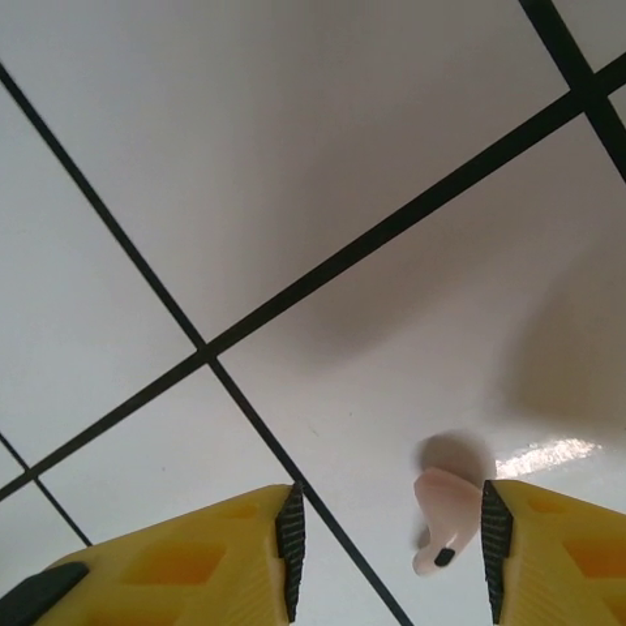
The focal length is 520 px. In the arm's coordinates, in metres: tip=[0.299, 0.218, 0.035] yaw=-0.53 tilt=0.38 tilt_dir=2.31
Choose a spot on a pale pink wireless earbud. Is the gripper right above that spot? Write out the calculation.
Pale pink wireless earbud: pixel (449, 498)
Spot straight below the gripper: (429, 437)
Error right in the picture ~ 0.006 m
Error up in the picture ~ -0.012 m
Picture right, in the arm's axes = (cos(yaw), sin(yaw)) = (cos(-0.53), sin(-0.53)) = (0.863, -0.506)
Picture up, in the arm's axes = (-sin(yaw), cos(yaw)) = (0.506, 0.863)
Move = error right * picture right + error up * picture up = 0.006 * (0.863, -0.506) + (-0.012) * (0.506, 0.863) = (-0.001, -0.013) m
Target = tip + move = (0.299, 0.218) + (-0.001, -0.013) = (0.298, 0.205) m
Length of the move = sqrt((-0.001)**2 + (-0.013)**2) = 0.013 m
Lined up (within 0.02 m)? 0.013 < 0.02, so yes
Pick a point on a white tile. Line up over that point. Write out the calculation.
White tile: pixel (248, 133)
Spot straight below the gripper: (429, 437)
Error right in the picture ~ -0.038 m
Error up in the picture ~ 0.065 m
Picture right, in the arm's axes = (cos(yaw), sin(yaw)) = (cos(-0.53), sin(-0.53)) = (0.863, -0.506)
Picture up, in the arm's axes = (-sin(yaw), cos(yaw)) = (0.506, 0.863)
Move = error right * picture right + error up * picture up = -0.038 * (0.863, -0.506) + 0.065 * (0.506, 0.863) = (0.000, 0.075) m
Target = tip + move = (0.299, 0.218) + (0.000, 0.075) = (0.299, 0.293) m
Length of the move = sqrt(0.000**2 + 0.075**2) = 0.075 m
Lined up already (within 0.02 m)? 0.075 >= 0.02, so no
